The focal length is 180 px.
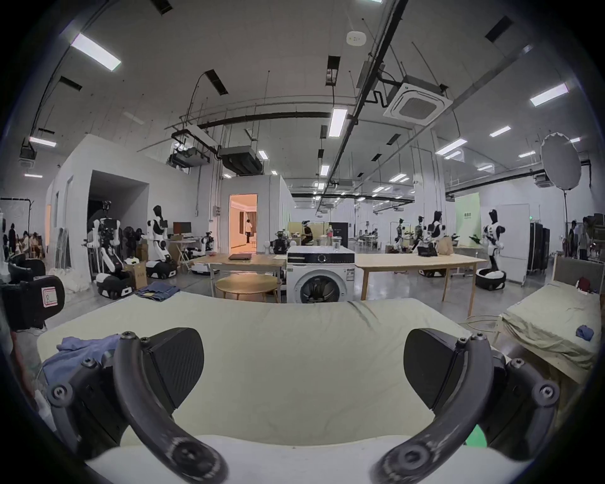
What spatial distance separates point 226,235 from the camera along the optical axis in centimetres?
639.9

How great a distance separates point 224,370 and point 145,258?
491.6 cm

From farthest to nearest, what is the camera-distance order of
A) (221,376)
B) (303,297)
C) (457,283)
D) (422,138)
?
(422,138)
(457,283)
(303,297)
(221,376)

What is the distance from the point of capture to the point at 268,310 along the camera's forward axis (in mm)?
960

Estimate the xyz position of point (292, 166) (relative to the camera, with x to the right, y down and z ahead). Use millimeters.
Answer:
(-493, -3843, 8613)

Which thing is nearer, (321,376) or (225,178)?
(321,376)

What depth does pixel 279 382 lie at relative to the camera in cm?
43.0

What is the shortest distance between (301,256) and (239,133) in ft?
23.69

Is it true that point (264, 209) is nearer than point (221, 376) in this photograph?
No

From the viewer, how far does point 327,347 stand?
2.031ft

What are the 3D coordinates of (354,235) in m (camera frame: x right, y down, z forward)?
(2.389, -0.299, 8.102)

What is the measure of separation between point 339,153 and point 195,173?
515.9cm

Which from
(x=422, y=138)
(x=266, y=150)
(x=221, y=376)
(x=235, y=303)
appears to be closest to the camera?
(x=221, y=376)

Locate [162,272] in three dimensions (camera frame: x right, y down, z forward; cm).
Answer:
(-282.7, 60.6, 285.8)

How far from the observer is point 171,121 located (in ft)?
14.22

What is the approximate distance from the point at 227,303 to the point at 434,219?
4534 mm

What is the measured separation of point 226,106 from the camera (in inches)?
172.49

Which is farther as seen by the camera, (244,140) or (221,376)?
(244,140)

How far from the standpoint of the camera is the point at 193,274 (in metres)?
3.53

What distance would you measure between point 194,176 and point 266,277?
218.06 inches

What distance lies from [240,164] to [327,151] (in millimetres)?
4814

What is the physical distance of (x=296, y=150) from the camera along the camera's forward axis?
26.429ft

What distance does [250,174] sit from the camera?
6293 millimetres
